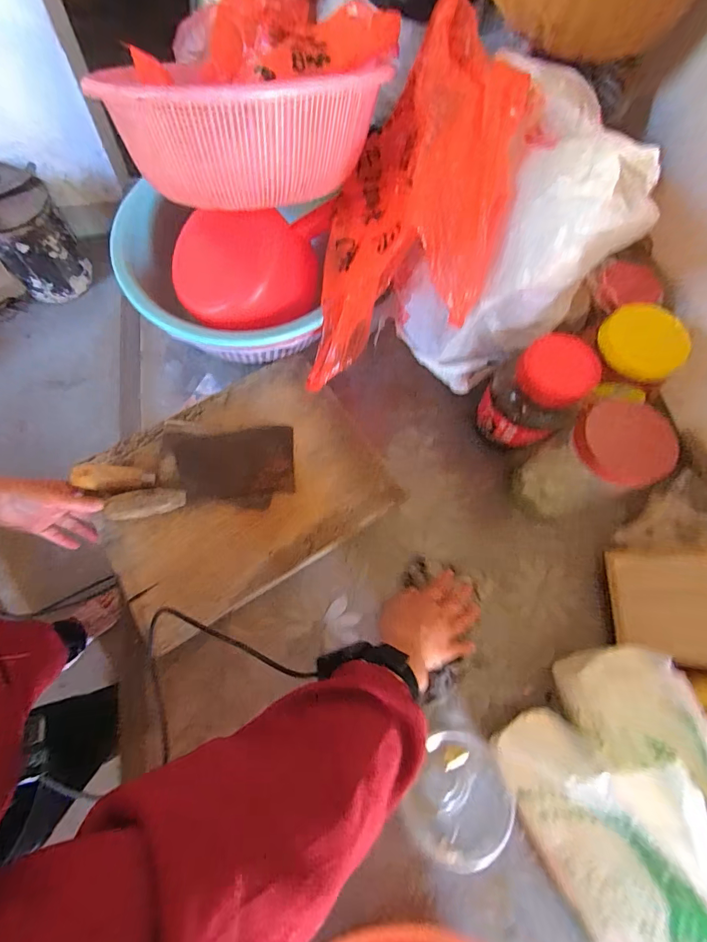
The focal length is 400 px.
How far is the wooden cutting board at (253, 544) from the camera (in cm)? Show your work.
Edges: (112, 570), (356, 425)
Actual size ~ 38.6 cm
Size in the image = sqrt((356 - 112)**2 + (570 - 425)**2) = 284 px
Distance from the camera = focal length * actual size / size in the image = 400 * 38.6 / 284 = 54.4 cm
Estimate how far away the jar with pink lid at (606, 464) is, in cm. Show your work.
Edges: (512, 487), (676, 431)
Actual size ~ 21.6 cm
Size in the image = sqrt((676 - 512)**2 + (487 - 431)**2) = 173 px
Distance from the camera = focal length * actual size / size in the image = 400 * 21.6 / 173 = 49.9 cm
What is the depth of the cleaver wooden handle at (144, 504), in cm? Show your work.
Edges: (103, 511), (185, 496)
Actual size ~ 10.6 cm
Size in the image = sqrt((185 - 103)**2 + (511 - 496)**2) = 83 px
Distance from the camera = focal length * actual size / size in the image = 400 * 10.6 / 83 = 51.1 cm
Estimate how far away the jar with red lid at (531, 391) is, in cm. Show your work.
Edges: (582, 338), (489, 442)
Actual size ~ 18.5 cm
Size in the image = sqrt((582 - 489)**2 + (442 - 338)**2) = 140 px
Distance from the camera = focal length * actual size / size in the image = 400 * 18.5 / 140 = 52.9 cm
